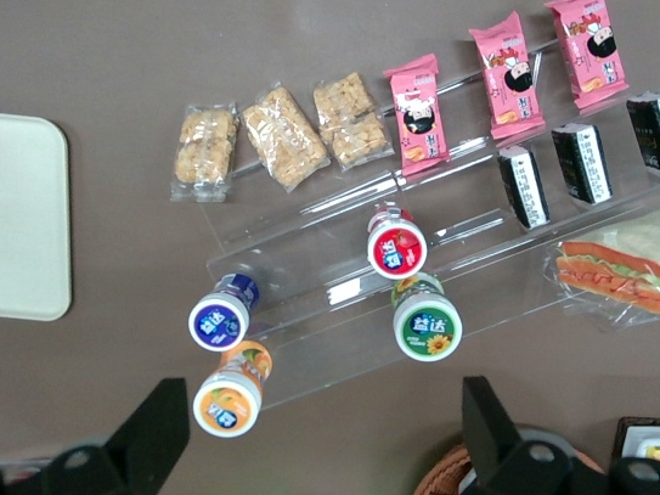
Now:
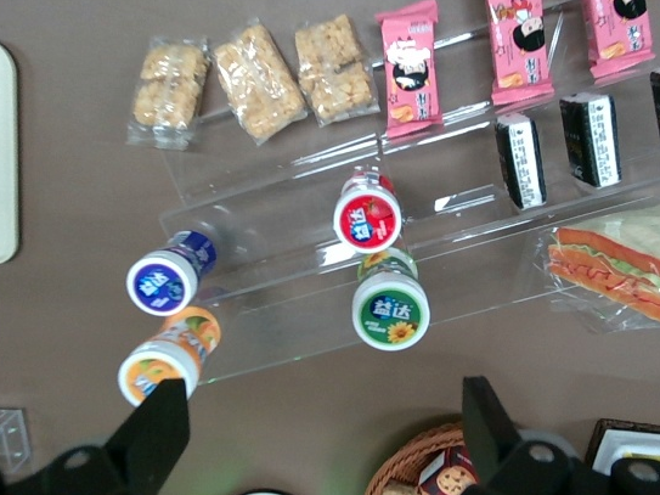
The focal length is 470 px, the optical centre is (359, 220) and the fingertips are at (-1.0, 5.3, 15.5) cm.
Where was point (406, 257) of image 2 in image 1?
[433, 279]
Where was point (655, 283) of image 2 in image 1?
[651, 282]
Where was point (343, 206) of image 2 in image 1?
[375, 239]
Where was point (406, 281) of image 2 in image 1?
[439, 299]
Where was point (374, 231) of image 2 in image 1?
[404, 259]
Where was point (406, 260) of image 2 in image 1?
[433, 282]
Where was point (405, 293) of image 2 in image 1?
[439, 310]
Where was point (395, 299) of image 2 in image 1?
[431, 315]
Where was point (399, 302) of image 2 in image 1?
[435, 317]
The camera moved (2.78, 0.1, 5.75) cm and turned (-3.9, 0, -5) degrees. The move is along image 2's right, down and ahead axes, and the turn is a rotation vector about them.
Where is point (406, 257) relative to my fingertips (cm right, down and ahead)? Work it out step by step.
Same point in image 1: (433, 279)
Lens distortion: small
With the camera's turn undone = (433, 279) rotated by (3.9, 0, 5) degrees = (429, 253)
Disparity in x = 429 − 406 = 23 px
Pixels from centre = 429 − 359 = 70 px
Depth = (focal length × move right − pixels from centre × move ahead) ÷ disparity = (470 × 2.78 − 70 × 5.75) ÷ 23 = (1306.6 − 402.5) ÷ 23 = 904.1 ÷ 23 = 39.3 cm
Right of the camera = (x − centre x) × depth ÷ focal length = (406 − 359) × 39.3 ÷ 470 = 3.9 cm
Down from the camera = (y − centre y) × depth ÷ focal length = (257 − 220) × 39.3 ÷ 470 = 3.1 cm
From the fingertips = (right, down, depth) − fingertips = (3.9, 3.1, 39.3) − (-1.0, 5.3, 15.5) = (4.9, -2.2, 23.8) cm
Between the fingers? no
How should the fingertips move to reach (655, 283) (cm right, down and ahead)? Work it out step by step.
Same point in image 1: (651, 282)
Lens distortion: small, but the shift is too small to rely on once the turn is undone
Estimated depth ≈ 31.1 cm
Right of the camera ≈ 19.9 cm
Down from the camera ≈ 4.2 cm
From the fingertips = (right, down, depth) − fingertips = (19.9, 4.2, 31.1) − (-1.0, 5.3, 15.5) = (20.9, -1.1, 15.6) cm
Between the fingers? no
